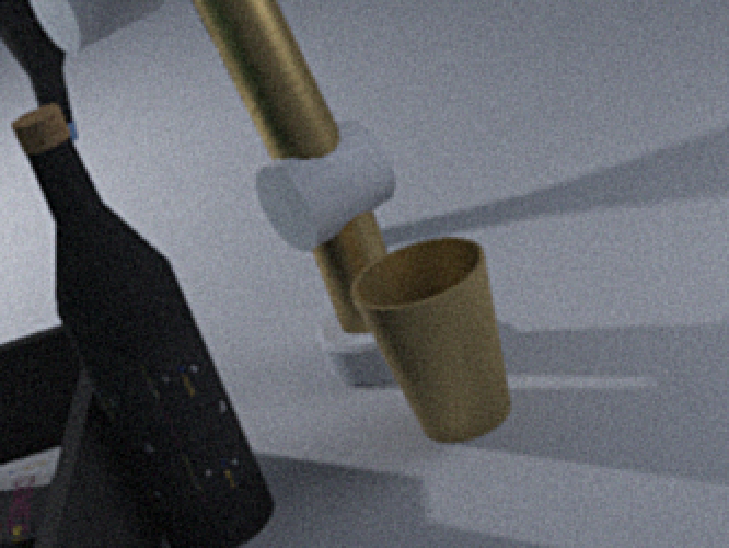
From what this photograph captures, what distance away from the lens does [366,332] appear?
100.7cm

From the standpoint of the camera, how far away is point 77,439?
821 mm

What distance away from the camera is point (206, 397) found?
849mm

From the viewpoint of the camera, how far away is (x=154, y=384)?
2.710 feet

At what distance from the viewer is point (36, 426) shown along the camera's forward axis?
3.303 feet

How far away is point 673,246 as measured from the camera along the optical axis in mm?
1051

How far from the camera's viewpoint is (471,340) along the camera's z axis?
2.860 feet

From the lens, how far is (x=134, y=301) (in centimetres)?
80.6
